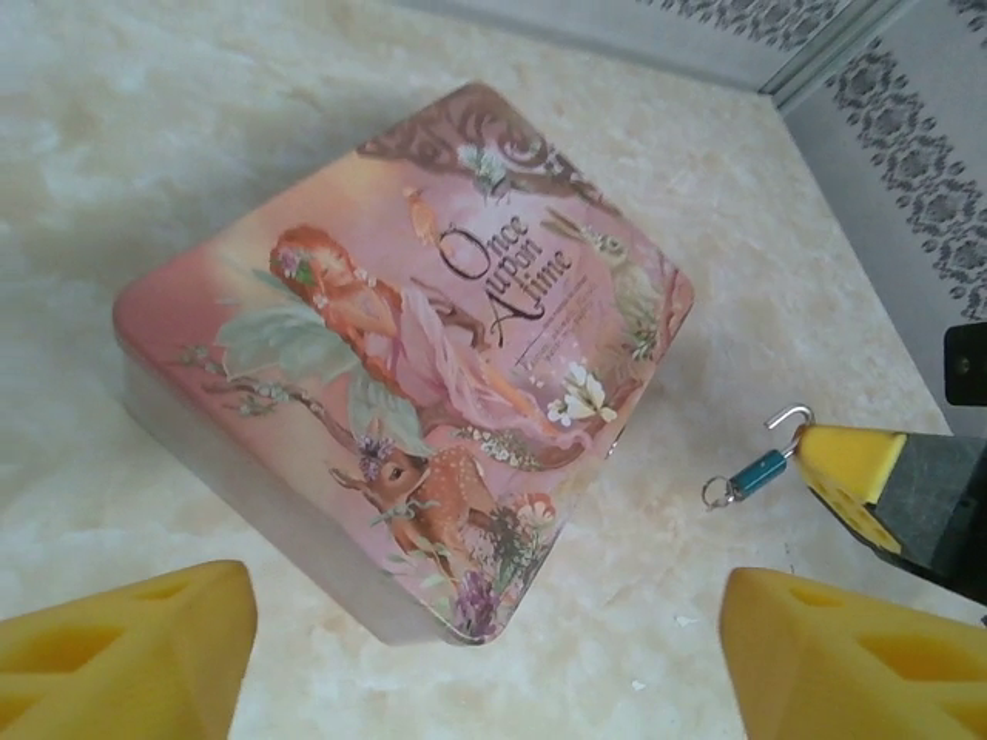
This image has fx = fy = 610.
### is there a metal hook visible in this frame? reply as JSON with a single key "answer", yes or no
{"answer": "yes"}

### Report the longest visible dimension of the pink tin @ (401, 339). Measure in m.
At its longest, the pink tin @ (401, 339) measures roughly 0.253 m.

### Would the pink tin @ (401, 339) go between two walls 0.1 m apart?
no

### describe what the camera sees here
A pink Once Upon A Time box with a fairy, a fawn and a rabbit on its lid sits on a marbled cream surface, with yellow gripper fingers at the bottom corners and a second yellow-and-black tool holding a small hook with a teal cylinder on the right.

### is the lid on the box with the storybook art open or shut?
shut

